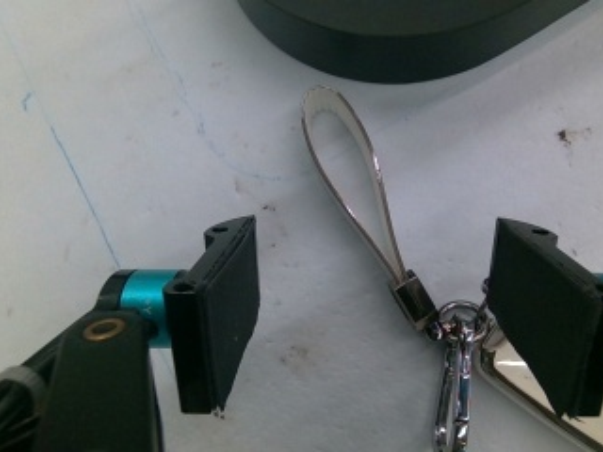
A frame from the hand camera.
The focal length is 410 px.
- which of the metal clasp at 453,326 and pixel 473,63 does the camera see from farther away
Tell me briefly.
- Farther: pixel 473,63
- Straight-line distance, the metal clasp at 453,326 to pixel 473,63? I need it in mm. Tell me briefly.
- Looks like 100 millimetres.
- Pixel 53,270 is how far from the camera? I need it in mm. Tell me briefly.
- About 166 millimetres.
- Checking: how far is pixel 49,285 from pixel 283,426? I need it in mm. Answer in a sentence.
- I get 104 millimetres.
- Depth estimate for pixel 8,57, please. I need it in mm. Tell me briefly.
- Around 189 millimetres.
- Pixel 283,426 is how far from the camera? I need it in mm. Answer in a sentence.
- Pixel 283,426 sits about 142 millimetres away.
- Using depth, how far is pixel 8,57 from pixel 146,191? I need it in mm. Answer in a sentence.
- I get 92 millimetres.
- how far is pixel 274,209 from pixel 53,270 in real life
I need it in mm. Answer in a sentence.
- I get 89 millimetres.
